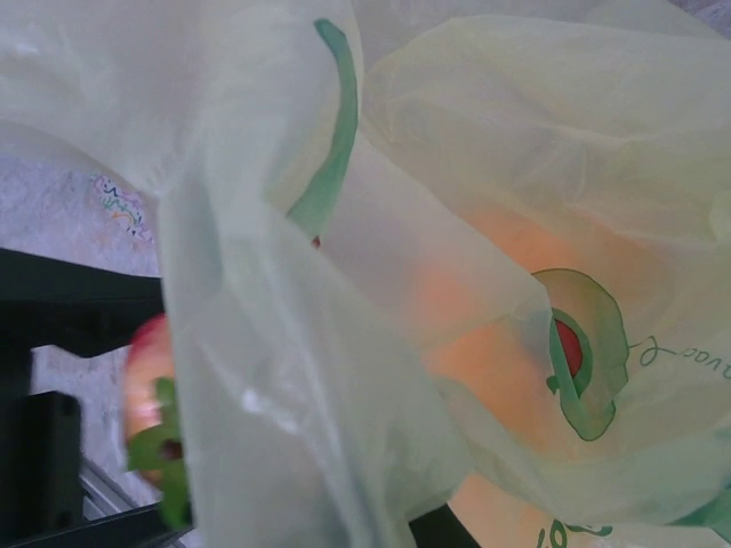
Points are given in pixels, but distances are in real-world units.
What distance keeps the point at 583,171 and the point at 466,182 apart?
5.2 cm

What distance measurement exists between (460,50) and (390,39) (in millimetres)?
38

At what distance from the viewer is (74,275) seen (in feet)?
0.46

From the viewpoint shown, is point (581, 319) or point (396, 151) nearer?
point (581, 319)

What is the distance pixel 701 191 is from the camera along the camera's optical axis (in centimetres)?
17.0

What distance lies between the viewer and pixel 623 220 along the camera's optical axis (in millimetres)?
183

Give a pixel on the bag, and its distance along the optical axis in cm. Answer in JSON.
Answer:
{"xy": [457, 171], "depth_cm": 21.8}

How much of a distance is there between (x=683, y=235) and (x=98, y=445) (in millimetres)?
476

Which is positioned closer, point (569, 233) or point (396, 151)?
point (569, 233)

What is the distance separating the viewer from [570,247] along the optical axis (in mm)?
194

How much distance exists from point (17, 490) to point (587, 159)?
24.2 centimetres

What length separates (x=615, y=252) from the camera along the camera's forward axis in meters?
0.18

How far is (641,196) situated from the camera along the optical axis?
0.18 meters

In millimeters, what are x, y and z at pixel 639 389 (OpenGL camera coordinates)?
(107, -46, -176)

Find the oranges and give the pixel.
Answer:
(503,343)

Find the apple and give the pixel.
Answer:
(146, 377)

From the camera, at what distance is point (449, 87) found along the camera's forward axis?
21.7cm

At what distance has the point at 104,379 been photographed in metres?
0.40

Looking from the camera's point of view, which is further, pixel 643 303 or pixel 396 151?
pixel 396 151

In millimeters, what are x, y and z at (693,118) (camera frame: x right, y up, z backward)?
(124, 60, -170)
